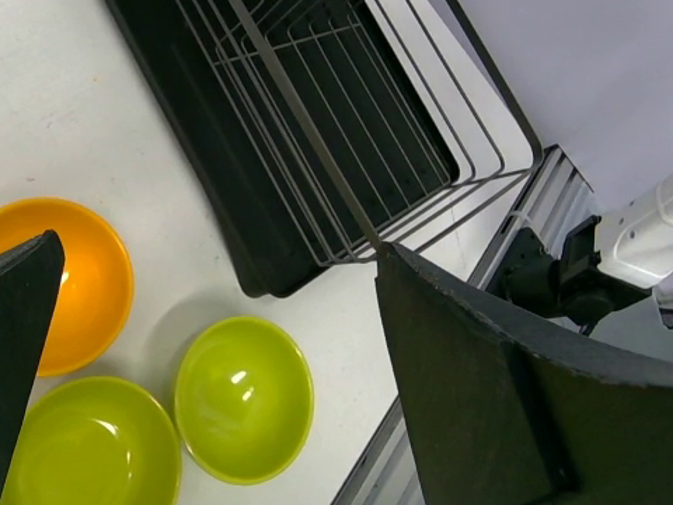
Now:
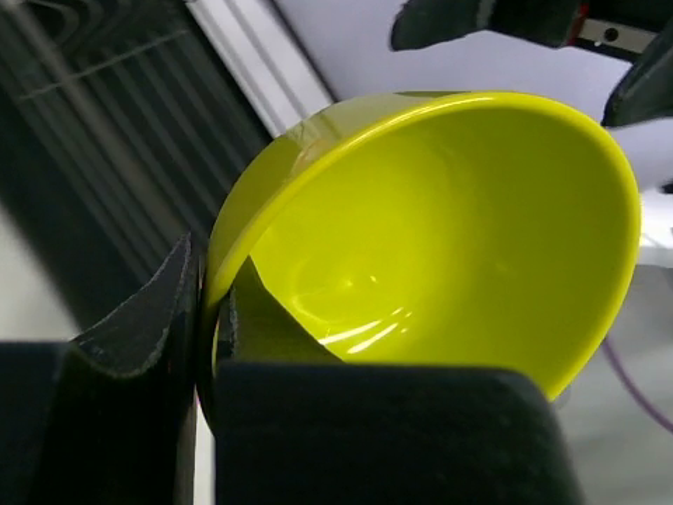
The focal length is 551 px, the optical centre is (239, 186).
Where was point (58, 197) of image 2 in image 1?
[234, 152]
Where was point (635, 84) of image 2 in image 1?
moved
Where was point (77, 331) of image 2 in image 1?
[237, 275]
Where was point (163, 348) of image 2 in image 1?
on the gripper
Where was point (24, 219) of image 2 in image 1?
[205, 166]
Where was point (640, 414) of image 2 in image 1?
out of view
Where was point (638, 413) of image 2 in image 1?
out of view
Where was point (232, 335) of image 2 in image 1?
on the gripper
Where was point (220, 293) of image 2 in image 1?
on the gripper
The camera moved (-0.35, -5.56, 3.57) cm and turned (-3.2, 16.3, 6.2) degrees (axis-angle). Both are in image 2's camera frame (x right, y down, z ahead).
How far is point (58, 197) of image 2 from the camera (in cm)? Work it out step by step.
In image 1: (234, 152)
Lens distortion: small
Corrected for the turn = (234, 152) rotated by (3.2, -16.3, -6.2) degrees = (67, 128)
Parallax in y = 128 − 197 = -69 px
Pixels from centre = 128 − 186 = -58 px
Depth = (focal length × move down − pixels from centre × move ahead) ÷ parallax = (551 × (-5.56) − (-58) × 3.57) ÷ (-69) = (-3063.56 − (-207.06)) ÷ (-69) = -2856.5 ÷ (-69) = 41.4 cm
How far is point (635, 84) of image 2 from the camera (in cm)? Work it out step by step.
In image 1: it moved, so can't triangulate
Estimated depth ≈ 17.1 cm
